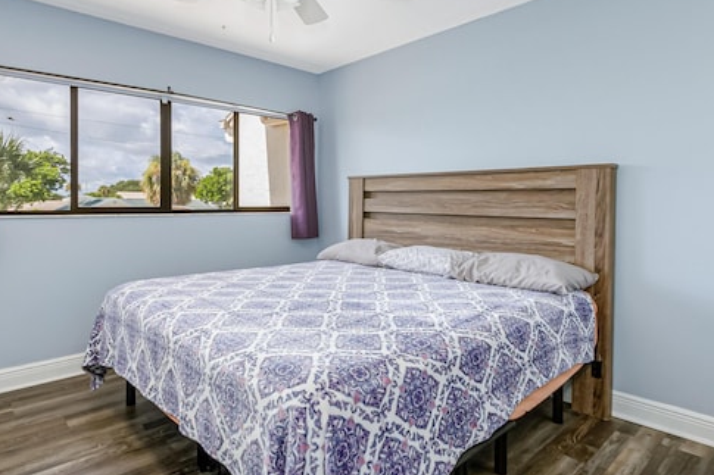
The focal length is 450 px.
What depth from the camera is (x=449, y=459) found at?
1571mm

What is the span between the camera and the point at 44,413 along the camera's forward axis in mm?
2506

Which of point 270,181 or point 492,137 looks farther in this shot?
point 270,181

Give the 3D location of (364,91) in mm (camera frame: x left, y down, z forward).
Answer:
(-61, -1315, 4050)

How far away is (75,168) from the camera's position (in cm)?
304

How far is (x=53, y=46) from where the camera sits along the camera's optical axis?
9.26ft

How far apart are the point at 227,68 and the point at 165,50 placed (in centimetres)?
53

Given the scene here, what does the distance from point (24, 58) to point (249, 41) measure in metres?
1.55

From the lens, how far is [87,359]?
251 centimetres

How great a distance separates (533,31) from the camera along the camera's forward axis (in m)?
2.92

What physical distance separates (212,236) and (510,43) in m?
2.66

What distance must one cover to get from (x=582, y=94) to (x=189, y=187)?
2910 mm

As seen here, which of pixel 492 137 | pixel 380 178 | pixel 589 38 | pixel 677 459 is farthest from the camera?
pixel 380 178

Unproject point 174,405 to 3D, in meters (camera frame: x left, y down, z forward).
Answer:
(0.72, 0.66, 1.79)

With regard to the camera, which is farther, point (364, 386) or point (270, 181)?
point (270, 181)

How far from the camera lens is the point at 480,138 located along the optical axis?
3.25 meters

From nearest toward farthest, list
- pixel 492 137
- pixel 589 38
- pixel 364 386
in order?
1. pixel 364 386
2. pixel 589 38
3. pixel 492 137

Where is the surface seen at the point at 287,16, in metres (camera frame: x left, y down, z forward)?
(0.49, -1.55, 3.11)

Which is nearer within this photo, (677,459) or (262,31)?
(677,459)

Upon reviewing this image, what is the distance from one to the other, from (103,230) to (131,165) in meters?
0.54

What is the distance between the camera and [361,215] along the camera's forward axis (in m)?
3.99

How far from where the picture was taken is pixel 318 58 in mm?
4003

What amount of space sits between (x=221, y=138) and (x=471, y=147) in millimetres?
2101
